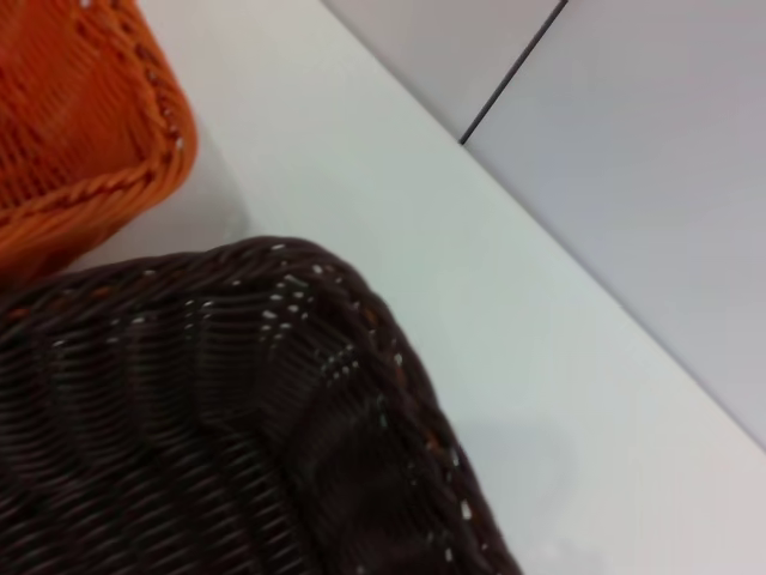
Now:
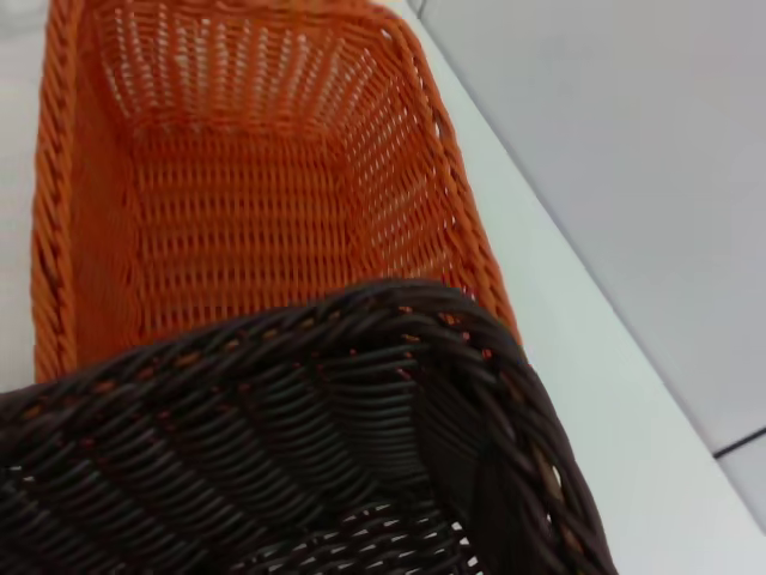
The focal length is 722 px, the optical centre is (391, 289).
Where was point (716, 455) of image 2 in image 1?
[461, 146]
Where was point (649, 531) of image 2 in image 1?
[394, 238]
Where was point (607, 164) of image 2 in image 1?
out of view
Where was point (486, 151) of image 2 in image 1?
out of view
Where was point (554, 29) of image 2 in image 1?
out of view
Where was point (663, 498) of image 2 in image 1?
[407, 202]
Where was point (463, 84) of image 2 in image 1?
out of view
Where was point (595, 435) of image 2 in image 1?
[321, 154]
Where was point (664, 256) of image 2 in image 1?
out of view
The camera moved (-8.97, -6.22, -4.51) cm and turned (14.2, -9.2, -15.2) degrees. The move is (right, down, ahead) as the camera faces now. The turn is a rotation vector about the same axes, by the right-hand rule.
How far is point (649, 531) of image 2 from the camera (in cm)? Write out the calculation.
Same point in image 1: (394, 238)
Lens distortion: small
Without the rotation = (394, 238) rotated by (-14.2, 9.2, 15.2) degrees = (501, 436)
Parallax in x = 501 − 649 = -148 px
Pixels from centre = 501 − 391 = 110 px
Depth = (focal length × move right − pixels from centre × move ahead) ÷ parallax = (722 × (-8.97) − 110 × (-4.51)) ÷ (-148) = (-6476.34 − (-496.1)) ÷ (-148) = -5980.24 ÷ (-148) = 40.4 cm
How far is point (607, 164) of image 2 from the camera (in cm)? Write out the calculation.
Same point in image 1: out of view, so can't triangulate
Estimated depth ≈ 48.5 cm
